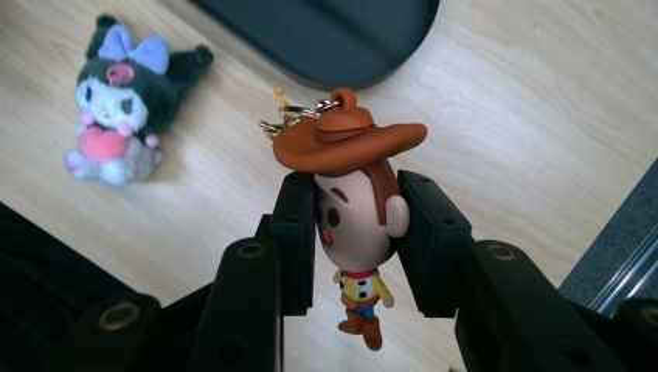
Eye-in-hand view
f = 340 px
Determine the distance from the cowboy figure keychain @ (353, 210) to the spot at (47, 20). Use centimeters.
roughly 33.9 cm

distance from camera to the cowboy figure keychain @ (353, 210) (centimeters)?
9.2 cm from the camera.

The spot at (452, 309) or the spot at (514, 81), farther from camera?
The spot at (514, 81) lies farther out.

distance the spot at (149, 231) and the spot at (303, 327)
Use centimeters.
~15.9 cm

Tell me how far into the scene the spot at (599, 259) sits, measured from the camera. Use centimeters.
It's about 100.0 cm away.

